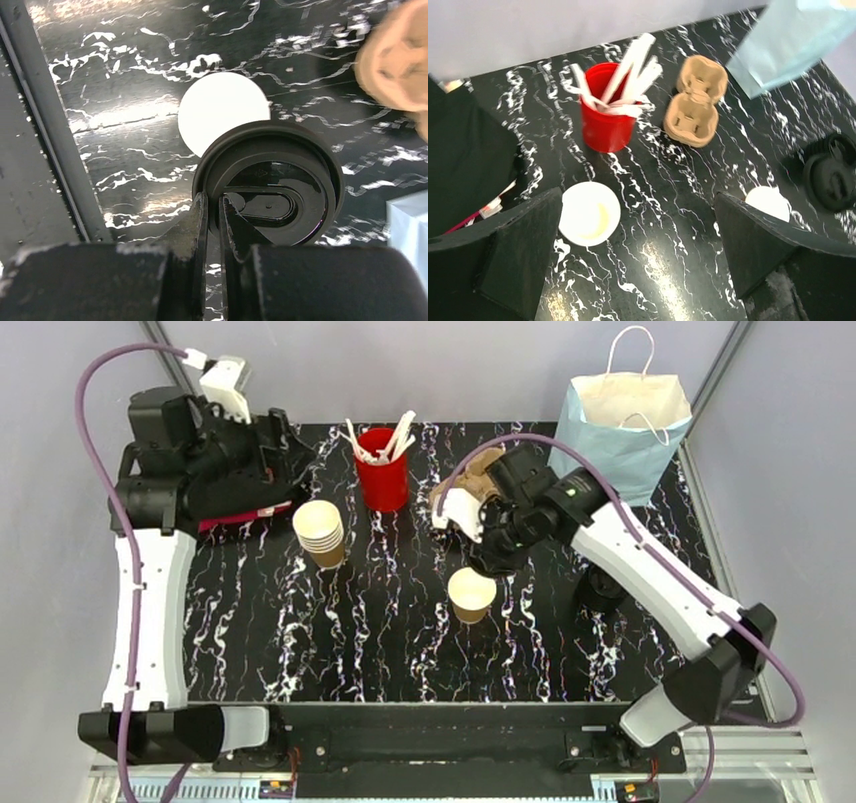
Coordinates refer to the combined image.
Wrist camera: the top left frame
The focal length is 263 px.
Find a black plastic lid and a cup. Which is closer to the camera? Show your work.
Black plastic lid: pixel (268, 180), depth ≈ 13.9 cm
Cup: pixel (217, 110), depth ≈ 25.0 cm
Comparison: 13.9 < 25.0
Closer to the camera: black plastic lid
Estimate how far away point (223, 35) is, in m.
0.316
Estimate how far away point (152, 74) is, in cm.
32.2
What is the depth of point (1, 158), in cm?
33.3
